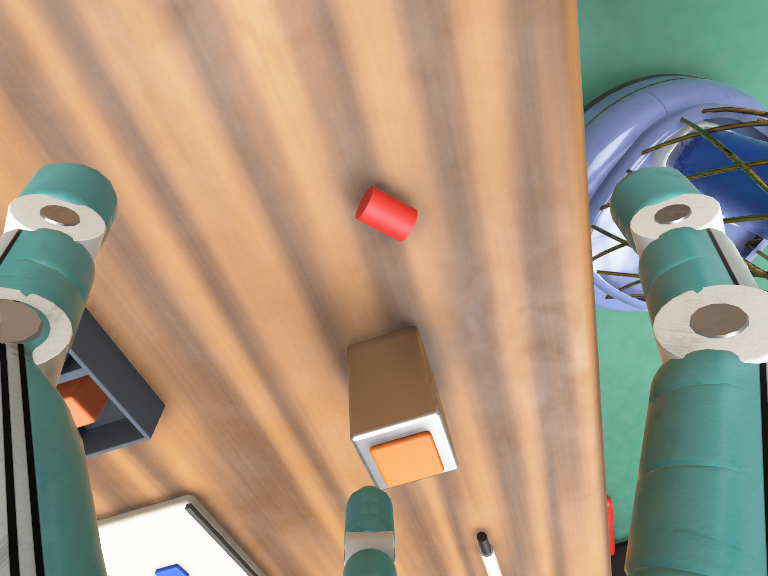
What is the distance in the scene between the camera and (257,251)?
259 mm

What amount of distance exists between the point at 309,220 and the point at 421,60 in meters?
0.101

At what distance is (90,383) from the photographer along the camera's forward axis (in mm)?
284

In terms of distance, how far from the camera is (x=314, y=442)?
1.135 feet

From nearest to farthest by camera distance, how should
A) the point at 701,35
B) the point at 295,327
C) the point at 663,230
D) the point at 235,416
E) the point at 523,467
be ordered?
the point at 663,230
the point at 295,327
the point at 235,416
the point at 523,467
the point at 701,35

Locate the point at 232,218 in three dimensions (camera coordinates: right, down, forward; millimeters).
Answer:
(-84, -39, 248)

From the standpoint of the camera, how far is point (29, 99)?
0.209 m

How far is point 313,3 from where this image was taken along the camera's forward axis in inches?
7.87

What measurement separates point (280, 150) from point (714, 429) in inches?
8.62

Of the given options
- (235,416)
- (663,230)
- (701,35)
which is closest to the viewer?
(663,230)

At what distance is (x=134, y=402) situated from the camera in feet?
0.926

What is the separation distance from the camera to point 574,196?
0.261 m

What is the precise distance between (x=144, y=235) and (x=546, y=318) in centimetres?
25.6

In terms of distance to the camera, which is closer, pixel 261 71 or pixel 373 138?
pixel 261 71

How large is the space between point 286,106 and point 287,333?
140 millimetres

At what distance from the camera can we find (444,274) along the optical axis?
10.99 inches

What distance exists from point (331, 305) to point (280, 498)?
0.200 m

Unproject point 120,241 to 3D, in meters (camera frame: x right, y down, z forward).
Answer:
(-0.147, -0.026, 0.248)

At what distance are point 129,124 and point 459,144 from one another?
167 mm

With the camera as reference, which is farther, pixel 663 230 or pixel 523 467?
pixel 523 467

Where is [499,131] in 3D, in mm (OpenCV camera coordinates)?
(62, -83, 237)

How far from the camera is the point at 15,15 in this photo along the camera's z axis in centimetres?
19.2
